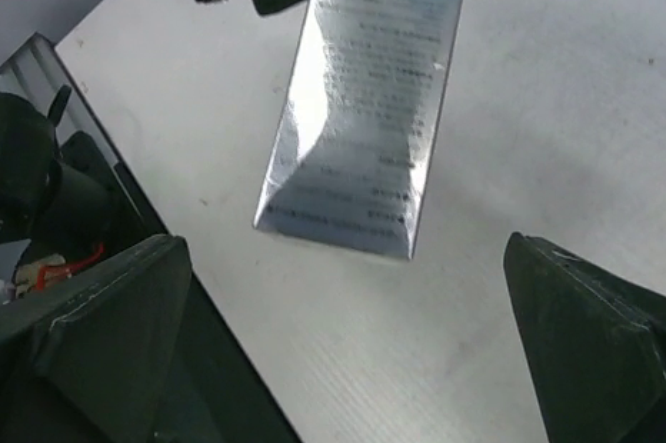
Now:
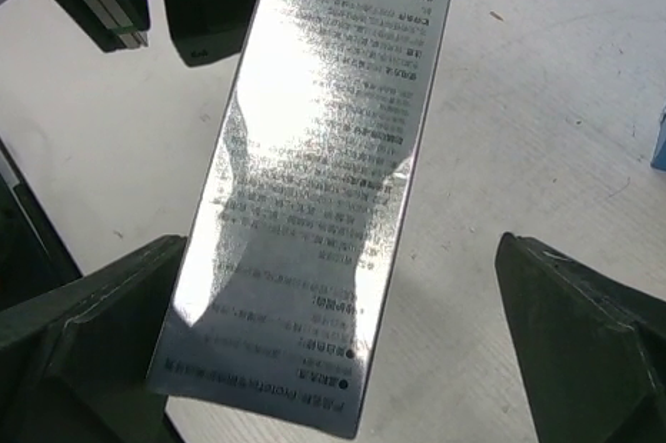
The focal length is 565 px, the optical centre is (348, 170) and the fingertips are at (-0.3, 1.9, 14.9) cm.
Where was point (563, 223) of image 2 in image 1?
[635, 166]
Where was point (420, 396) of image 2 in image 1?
[489, 341]
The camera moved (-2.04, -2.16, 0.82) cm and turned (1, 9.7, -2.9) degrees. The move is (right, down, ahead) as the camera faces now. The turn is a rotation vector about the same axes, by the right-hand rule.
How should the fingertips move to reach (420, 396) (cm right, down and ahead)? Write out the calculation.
Same point in image 1: (489, 341)
Lens distortion: small
Corrected for the turn = (489, 341) rotated by (-1, -9.7, 2.9) degrees = (382, 352)
Disparity in y = 352 - 396 = -44 px
Pixels from centre = 352 - 170 = 182 px
Depth = (focal length * move down - pixels from centre * move ahead) / disparity = (565 * (-2.16) - 182 * 0.82) / (-44) = (-1220.4 - 149.24) / (-44) = -1369.64 / (-44) = 31.1 cm
Right of the camera = (x - centre x) * depth / focal length = (420 - 348) * 31.1 / 565 = 4.0 cm
Down from the camera = (y - centre y) * depth / focal length = (396 - 170) * 31.1 / 565 = 12.4 cm
Offset = (right, down, depth) - fingertips = (4.0, 12.4, 31.1) - (-0.3, 1.9, 14.9) = (4.3, 10.5, 16.2) cm
If I closed now, would that point be between the fingertips? no
